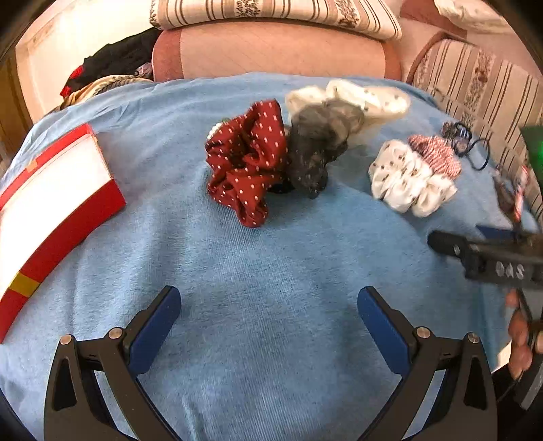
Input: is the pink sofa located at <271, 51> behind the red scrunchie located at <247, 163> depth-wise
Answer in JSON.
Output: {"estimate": true}
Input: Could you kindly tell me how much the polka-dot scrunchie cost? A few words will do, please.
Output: Can't tell from the photo
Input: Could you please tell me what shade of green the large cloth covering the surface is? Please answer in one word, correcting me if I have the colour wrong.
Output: Blue
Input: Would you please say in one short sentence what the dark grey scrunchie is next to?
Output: The dark grey scrunchie is next to a dark red scrunchie with white dots.
